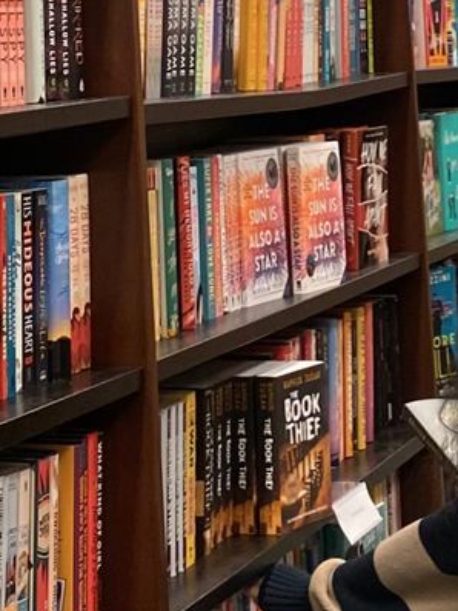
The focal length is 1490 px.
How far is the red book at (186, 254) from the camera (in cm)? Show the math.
Edge pixels: (182, 156), (189, 331)
True size ≈ 24.4 cm
Size in the image = √((189 − 182)² + (331 − 156)²) = 175 px
Depth = focal length × true size ÷ size in the image = 1490 × 24.4 ÷ 175 = 207.7 cm
